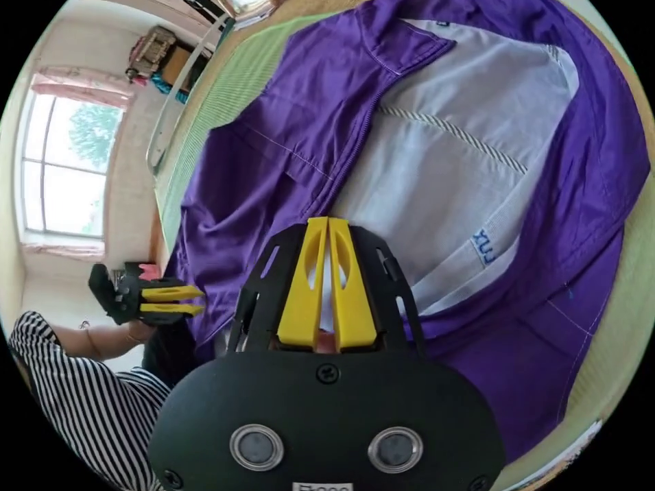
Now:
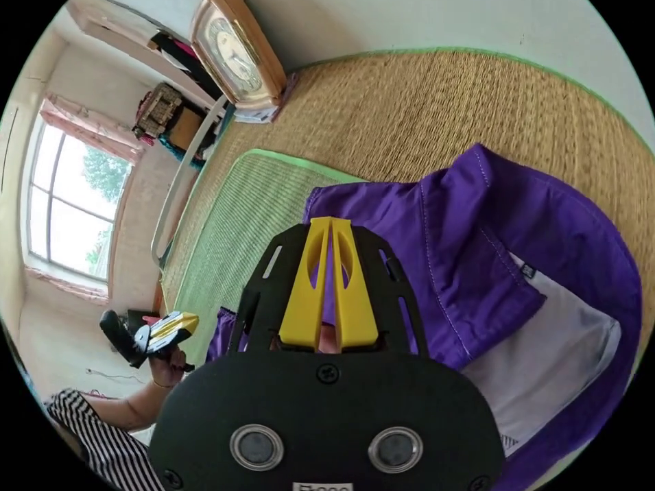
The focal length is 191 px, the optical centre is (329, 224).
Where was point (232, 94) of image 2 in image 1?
[233, 10]
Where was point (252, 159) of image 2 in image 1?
[251, 40]
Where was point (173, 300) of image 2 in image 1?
[164, 191]
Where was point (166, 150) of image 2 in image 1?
[157, 91]
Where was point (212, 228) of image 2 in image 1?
[210, 100]
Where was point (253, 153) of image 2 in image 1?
[252, 37]
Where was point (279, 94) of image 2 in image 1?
out of view
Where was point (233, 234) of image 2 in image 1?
[230, 88]
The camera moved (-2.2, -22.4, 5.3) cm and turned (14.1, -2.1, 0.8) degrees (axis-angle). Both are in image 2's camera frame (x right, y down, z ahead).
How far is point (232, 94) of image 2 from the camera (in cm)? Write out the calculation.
In image 1: (233, 10)
Lens distortion: too large to triangulate
Estimated depth ≈ 48.9 cm
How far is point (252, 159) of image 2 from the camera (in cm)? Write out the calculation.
In image 1: (251, 40)
Lens distortion: too large to triangulate
Estimated depth ≈ 37.8 cm
